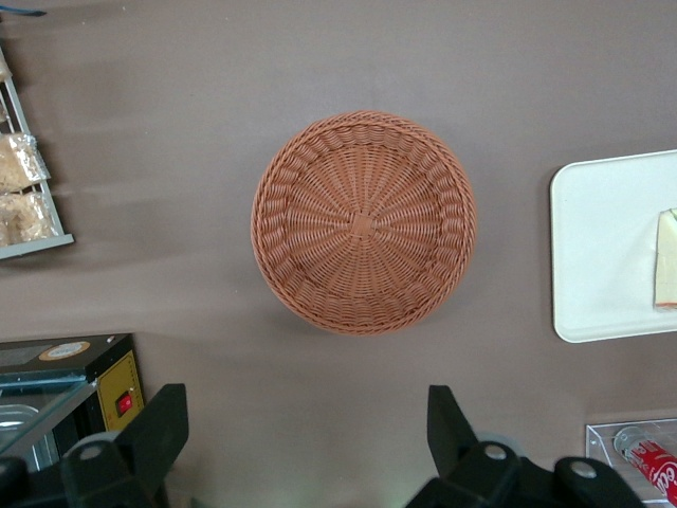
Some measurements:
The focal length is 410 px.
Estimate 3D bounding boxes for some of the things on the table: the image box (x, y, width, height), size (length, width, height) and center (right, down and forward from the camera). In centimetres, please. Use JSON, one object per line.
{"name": "brown wicker basket", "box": [252, 111, 224, 223], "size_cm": [28.4, 28.1, 6.0], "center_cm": [3.4, -3.7, 56.0]}

